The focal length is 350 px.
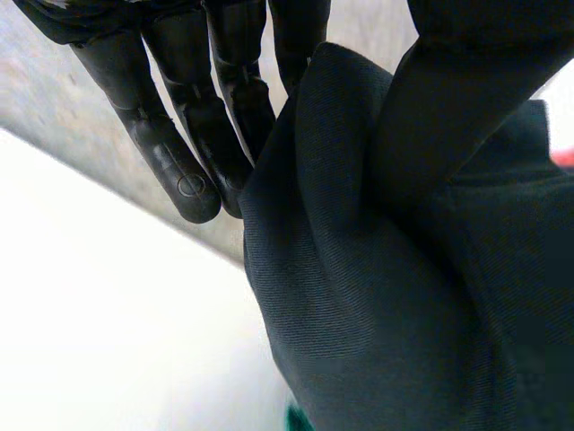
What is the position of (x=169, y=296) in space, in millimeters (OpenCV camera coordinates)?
(-157, 104, 467)

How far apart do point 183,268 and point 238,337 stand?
123mm

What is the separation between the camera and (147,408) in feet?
1.261

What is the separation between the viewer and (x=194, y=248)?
52.8 centimetres

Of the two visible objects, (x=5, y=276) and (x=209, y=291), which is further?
(x=209, y=291)

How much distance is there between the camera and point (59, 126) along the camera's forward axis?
20.73 inches

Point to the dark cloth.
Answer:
(376, 296)

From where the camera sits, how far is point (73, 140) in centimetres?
53.4

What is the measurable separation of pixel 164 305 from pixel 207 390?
11.8cm

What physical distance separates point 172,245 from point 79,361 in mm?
187

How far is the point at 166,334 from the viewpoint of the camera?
0.438 metres

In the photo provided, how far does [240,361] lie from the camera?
1.524 feet

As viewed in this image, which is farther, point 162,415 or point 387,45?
point 387,45

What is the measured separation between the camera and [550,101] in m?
0.474

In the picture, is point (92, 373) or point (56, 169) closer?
point (92, 373)

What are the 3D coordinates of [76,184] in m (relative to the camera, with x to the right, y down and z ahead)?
(-0.302, -0.049, 0.501)

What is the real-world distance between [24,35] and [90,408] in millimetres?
495

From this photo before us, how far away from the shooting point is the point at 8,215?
43.2 centimetres
